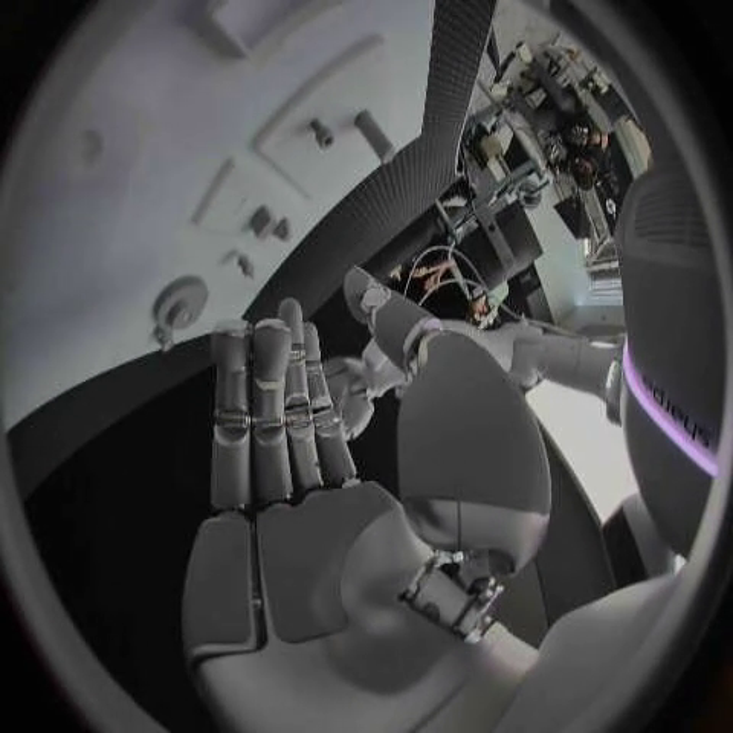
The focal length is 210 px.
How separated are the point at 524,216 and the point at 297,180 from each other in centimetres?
139.8

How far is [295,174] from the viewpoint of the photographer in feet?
0.491

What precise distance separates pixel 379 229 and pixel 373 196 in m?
0.173

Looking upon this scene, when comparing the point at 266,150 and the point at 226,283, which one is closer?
the point at 266,150

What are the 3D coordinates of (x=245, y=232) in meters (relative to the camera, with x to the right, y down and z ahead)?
(-0.115, -0.105, 0.168)

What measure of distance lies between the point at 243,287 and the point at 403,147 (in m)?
0.272

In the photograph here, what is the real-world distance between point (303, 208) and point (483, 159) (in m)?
1.237

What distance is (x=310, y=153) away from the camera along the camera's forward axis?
13.8cm

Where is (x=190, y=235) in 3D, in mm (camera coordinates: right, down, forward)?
(-137, -83, 116)

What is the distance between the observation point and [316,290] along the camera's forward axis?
0.551 metres

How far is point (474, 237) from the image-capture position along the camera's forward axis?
0.986m

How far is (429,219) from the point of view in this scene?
1.123 m

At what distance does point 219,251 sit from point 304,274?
238mm

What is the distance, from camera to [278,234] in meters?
0.189

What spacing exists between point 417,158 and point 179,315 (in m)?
0.369

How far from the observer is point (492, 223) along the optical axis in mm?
877

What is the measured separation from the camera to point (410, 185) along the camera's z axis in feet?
1.095

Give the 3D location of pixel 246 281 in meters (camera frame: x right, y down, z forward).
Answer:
(-0.158, -0.092, 0.247)

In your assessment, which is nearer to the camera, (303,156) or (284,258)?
(303,156)

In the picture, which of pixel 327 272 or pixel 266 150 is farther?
pixel 327 272

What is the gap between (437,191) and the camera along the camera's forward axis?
0.438m

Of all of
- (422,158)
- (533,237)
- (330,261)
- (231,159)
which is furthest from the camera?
(533,237)

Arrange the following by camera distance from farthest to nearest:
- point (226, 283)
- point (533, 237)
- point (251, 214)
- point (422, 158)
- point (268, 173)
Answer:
point (533, 237)
point (422, 158)
point (226, 283)
point (251, 214)
point (268, 173)
